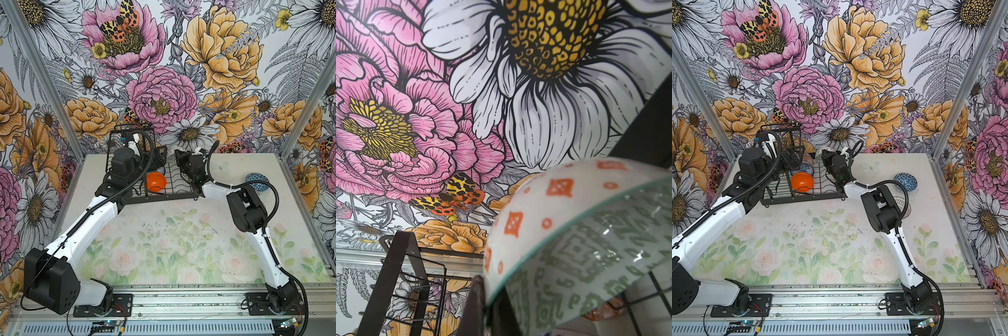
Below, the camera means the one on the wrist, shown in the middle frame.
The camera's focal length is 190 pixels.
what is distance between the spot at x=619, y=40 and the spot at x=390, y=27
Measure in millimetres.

Estimated: 189 millimetres.

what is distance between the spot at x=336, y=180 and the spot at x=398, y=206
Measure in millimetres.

Estimated: 112 millimetres.

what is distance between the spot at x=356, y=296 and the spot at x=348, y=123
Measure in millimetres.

Estimated: 548 millimetres.

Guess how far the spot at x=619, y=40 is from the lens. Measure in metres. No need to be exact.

Close to 0.17 metres.

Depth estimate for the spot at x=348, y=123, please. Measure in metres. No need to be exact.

Estimated at 0.22 metres.

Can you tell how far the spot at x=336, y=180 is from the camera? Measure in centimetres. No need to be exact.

It's about 30 centimetres away.

